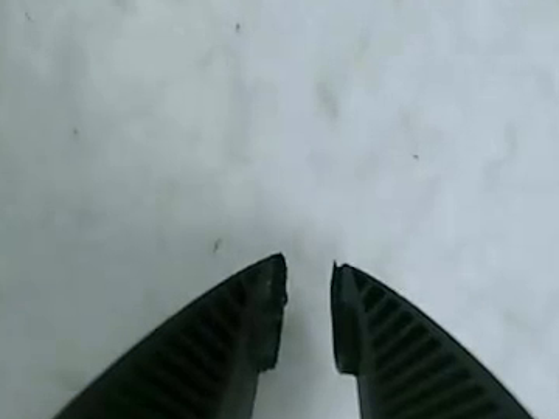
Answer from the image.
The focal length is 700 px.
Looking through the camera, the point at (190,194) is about 142 millimeters away.
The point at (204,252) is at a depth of 142 millimeters.
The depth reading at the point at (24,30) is 145 millimeters.
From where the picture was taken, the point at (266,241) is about 141 millimeters away.
